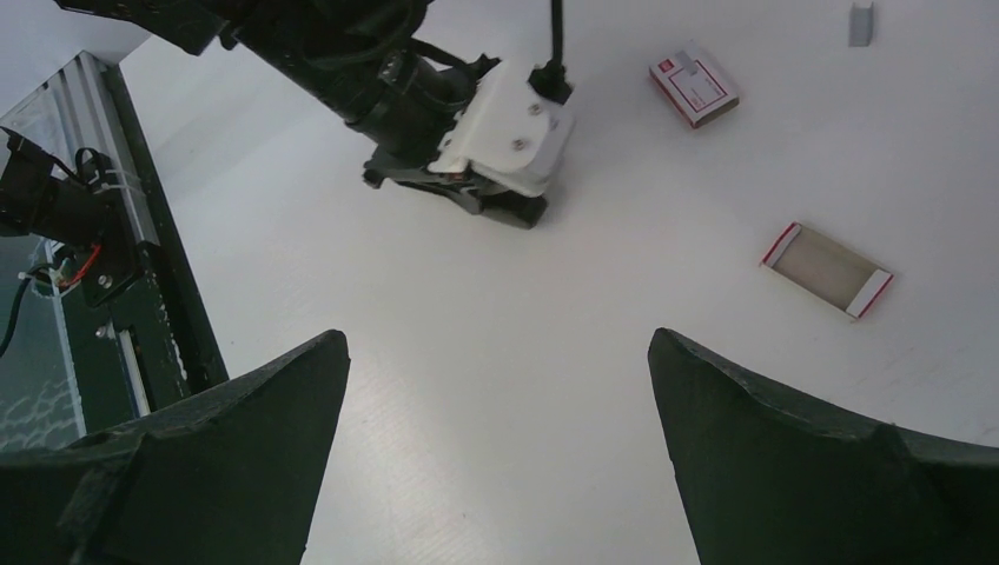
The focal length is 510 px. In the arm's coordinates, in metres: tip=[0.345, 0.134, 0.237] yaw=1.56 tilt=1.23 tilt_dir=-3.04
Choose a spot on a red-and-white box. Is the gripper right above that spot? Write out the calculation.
Red-and-white box: pixel (688, 75)
Spot straight below the gripper: (604, 405)
Gap right in the image ≈ 0.086 m
Gap up in the image ≈ 0.250 m
Image right, in the arm's axes = (cos(yaw), sin(yaw)) = (cos(1.56), sin(1.56)) = (0.011, 1.000)
Image up, in the arm's axes = (-sin(yaw), cos(yaw)) = (-1.000, 0.011)
Move = gap right * image right + gap up * image up = 0.086 * (0.011, 1.000) + 0.250 * (-1.000, 0.011) = (-0.249, 0.089) m
New position = tip + move = (0.345, 0.134) + (-0.249, 0.089) = (0.096, 0.223) m
Length of the move = sqrt((-0.249)^2 + 0.089^2) = 0.264 m
Lined up (within 0.02 m)? 0.264 >= 0.02, so no
